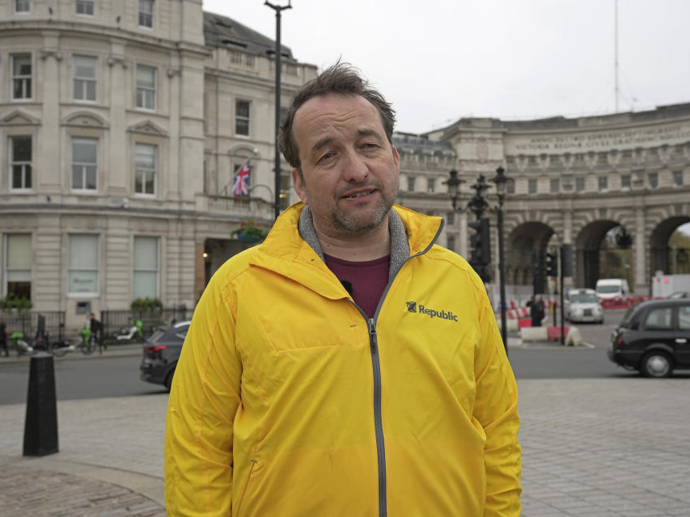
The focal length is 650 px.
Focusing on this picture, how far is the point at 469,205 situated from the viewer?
19.6m

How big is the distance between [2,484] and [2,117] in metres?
26.0

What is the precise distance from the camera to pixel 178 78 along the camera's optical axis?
30.7 metres

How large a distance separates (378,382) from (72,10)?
30877 millimetres

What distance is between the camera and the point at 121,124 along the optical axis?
2904 cm

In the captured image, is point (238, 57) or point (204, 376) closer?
point (204, 376)

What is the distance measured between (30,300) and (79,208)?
4.37 metres

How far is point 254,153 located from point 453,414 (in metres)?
32.3

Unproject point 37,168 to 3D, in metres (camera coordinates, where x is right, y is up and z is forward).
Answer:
(-13.13, 3.85, 27.95)

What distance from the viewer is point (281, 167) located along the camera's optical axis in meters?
35.3

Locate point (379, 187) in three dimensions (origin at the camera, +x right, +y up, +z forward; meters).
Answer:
(0.13, 0.27, 2.50)

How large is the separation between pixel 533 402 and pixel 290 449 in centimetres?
945

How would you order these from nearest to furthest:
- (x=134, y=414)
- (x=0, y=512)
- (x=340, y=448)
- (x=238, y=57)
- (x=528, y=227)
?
(x=340, y=448)
(x=0, y=512)
(x=134, y=414)
(x=238, y=57)
(x=528, y=227)

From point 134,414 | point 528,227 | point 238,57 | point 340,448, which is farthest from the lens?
point 528,227

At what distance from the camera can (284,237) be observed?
8.25 ft

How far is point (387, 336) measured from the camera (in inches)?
91.3

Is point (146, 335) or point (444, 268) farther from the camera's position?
point (146, 335)

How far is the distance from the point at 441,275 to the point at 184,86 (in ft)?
99.9

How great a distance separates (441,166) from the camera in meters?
67.6

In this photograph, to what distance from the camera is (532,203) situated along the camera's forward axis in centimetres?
6570

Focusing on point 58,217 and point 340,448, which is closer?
point 340,448

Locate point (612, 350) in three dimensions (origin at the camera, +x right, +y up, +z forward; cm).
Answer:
(628, -217, 1534)

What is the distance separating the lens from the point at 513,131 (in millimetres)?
67760
